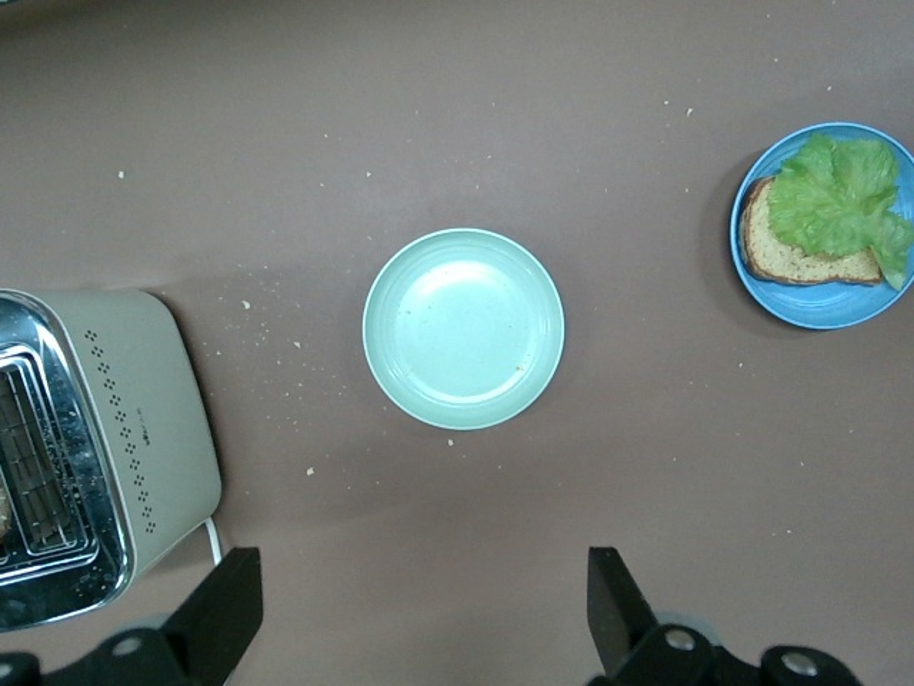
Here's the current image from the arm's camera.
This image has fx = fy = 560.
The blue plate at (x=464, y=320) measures 19.7cm across.
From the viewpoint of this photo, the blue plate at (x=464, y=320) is 55.6cm away.
